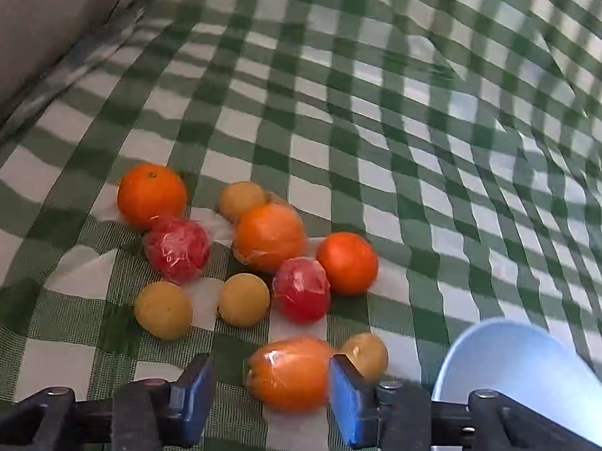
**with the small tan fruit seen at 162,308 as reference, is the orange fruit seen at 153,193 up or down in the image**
Up.

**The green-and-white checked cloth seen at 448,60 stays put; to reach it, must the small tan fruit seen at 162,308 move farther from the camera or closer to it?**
Farther.

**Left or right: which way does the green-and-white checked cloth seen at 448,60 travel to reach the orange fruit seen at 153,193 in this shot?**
Left.

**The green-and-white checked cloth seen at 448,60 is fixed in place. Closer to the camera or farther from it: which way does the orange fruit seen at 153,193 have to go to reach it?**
Farther.

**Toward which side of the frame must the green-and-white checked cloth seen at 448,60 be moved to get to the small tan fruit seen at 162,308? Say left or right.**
Left.

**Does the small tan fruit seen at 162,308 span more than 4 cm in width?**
No.

